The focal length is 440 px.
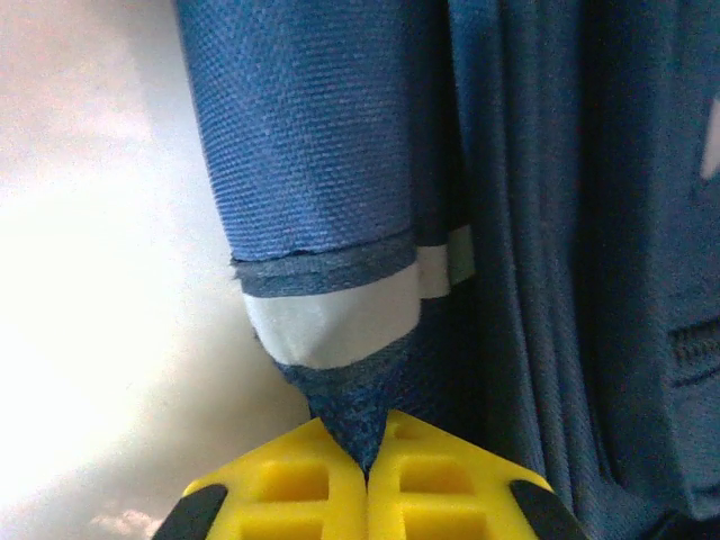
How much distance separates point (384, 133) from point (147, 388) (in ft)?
0.219

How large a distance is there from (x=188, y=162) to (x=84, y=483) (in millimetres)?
65

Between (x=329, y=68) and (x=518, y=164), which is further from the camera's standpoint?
(x=518, y=164)

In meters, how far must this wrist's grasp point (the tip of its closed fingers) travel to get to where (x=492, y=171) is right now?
0.062

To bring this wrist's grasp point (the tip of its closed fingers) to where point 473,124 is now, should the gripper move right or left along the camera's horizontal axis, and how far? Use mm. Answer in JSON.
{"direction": "right", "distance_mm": 22}

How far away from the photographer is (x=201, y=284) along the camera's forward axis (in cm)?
9.0

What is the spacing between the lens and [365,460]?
0.069 m

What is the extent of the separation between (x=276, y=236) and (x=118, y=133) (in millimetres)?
38

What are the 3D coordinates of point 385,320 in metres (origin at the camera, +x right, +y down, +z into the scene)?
(0.004, 0.008, 0.073)

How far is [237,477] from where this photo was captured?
0.065 m

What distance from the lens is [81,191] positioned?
77 mm

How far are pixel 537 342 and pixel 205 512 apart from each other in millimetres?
81

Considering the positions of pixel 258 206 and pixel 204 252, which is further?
pixel 204 252

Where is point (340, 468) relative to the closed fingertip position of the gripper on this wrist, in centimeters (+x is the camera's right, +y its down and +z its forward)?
(-0.5, -0.4, -2.6)

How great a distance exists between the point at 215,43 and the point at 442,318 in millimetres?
71

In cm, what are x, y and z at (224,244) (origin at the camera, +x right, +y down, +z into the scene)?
(-2.8, -0.5, 9.2)

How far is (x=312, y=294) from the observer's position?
0.068 m

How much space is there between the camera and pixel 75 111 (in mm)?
75

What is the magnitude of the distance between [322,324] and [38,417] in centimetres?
5.5

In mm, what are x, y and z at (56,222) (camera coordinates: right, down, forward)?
(-53, -8, 76)

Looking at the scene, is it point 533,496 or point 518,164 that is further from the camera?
point 518,164

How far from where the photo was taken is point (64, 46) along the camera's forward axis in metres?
0.073

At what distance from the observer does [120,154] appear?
80 mm

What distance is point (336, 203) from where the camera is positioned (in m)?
0.066
